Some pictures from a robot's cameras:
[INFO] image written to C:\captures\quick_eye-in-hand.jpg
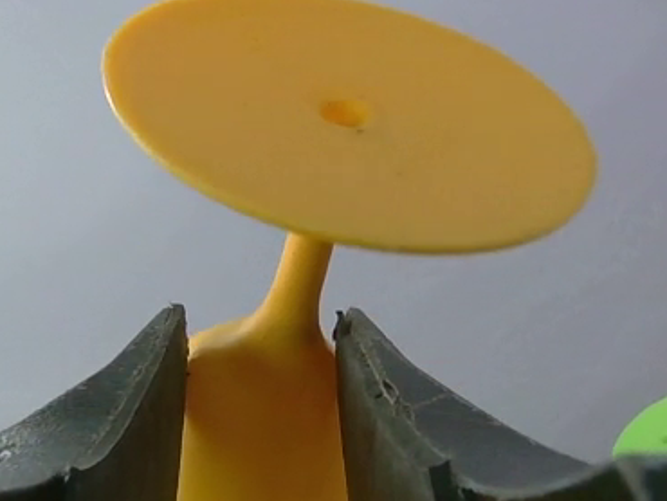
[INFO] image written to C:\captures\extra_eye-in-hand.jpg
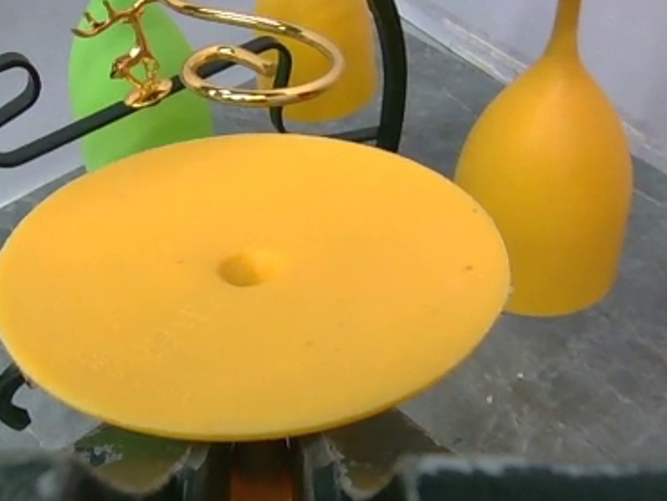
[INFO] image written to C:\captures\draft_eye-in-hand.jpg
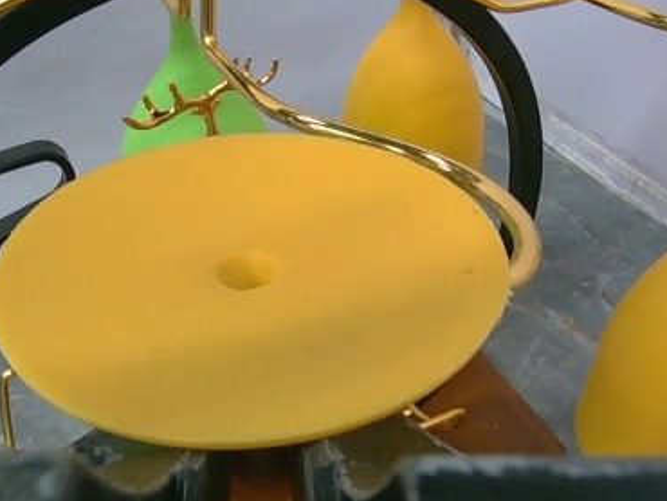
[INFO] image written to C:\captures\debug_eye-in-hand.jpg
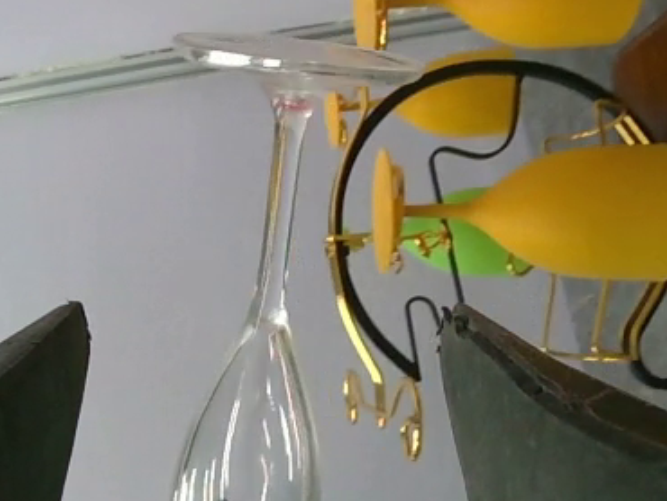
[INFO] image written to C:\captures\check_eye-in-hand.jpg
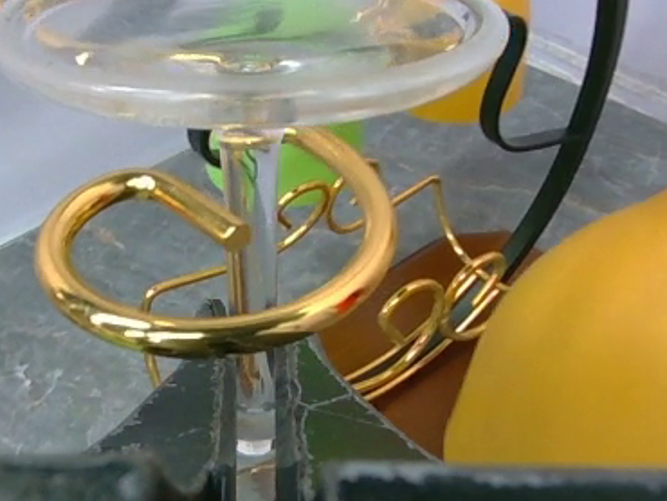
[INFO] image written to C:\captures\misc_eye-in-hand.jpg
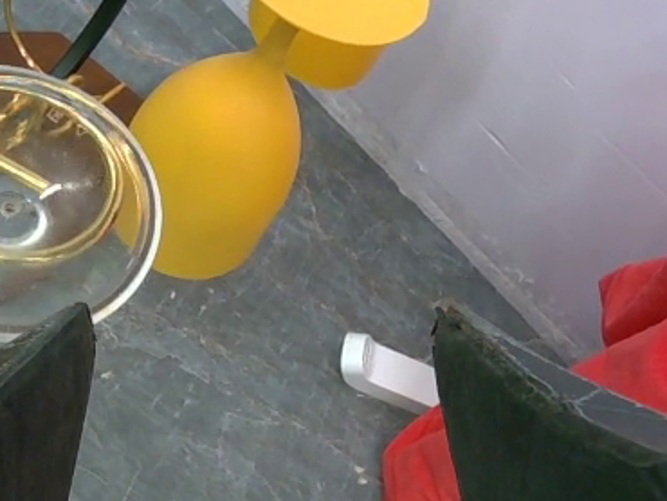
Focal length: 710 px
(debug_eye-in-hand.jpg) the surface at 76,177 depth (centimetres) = 89.5
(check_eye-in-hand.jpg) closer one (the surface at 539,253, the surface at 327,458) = surface at 327,458
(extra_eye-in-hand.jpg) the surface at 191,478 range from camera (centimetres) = 6.3
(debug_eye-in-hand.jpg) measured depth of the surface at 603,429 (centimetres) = 8.7
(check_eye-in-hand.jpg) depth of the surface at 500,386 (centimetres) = 19.9
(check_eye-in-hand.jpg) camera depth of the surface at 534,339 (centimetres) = 18.7
